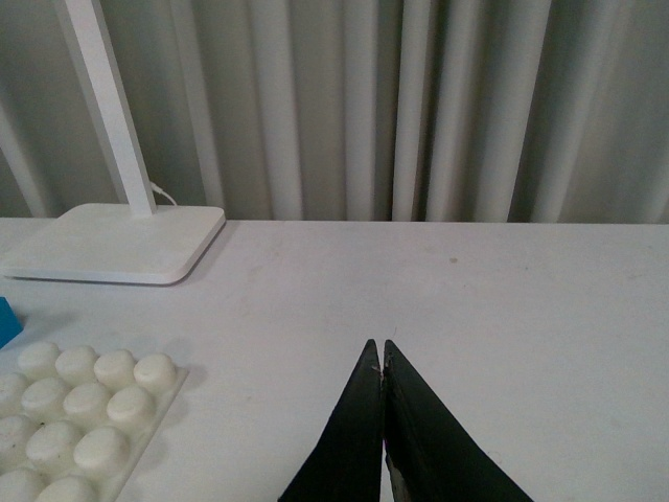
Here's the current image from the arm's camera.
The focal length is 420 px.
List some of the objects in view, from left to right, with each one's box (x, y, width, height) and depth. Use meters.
white egg tray: [0, 342, 187, 160], 0.265 m
blue box: [0, 297, 23, 50], 0.357 m
white lamp: [0, 0, 225, 284], 0.478 m
gray curtain: [0, 0, 669, 223], 0.486 m

